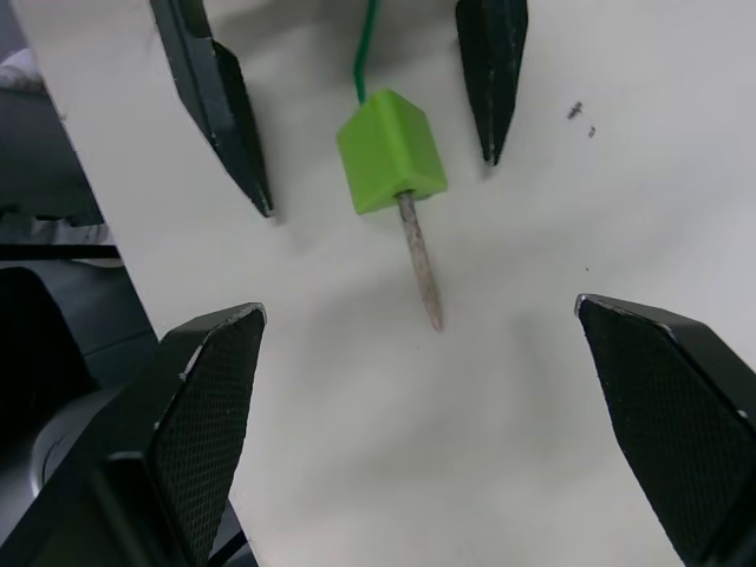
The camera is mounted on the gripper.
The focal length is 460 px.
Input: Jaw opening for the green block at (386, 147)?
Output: roughly 3.0 cm
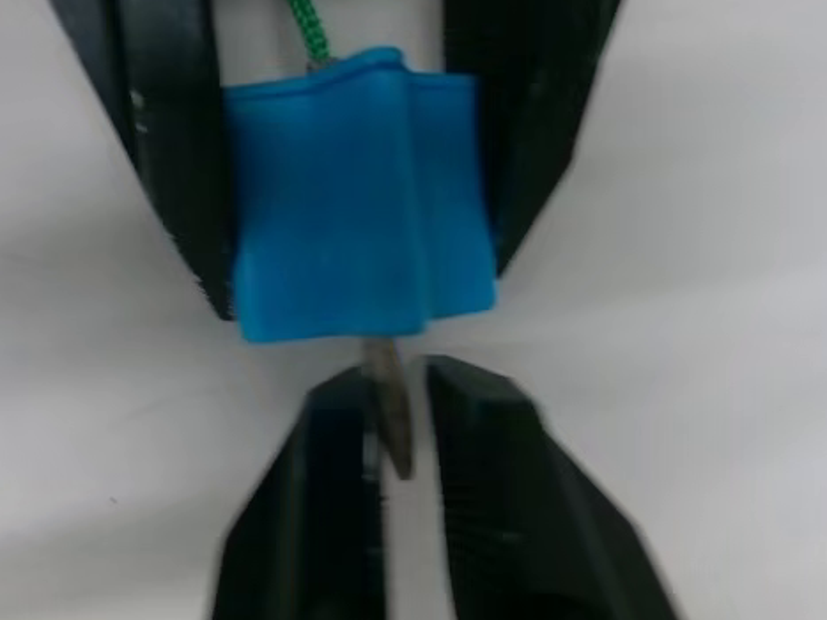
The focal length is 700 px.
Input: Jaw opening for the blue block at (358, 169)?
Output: roughly 2.9 cm
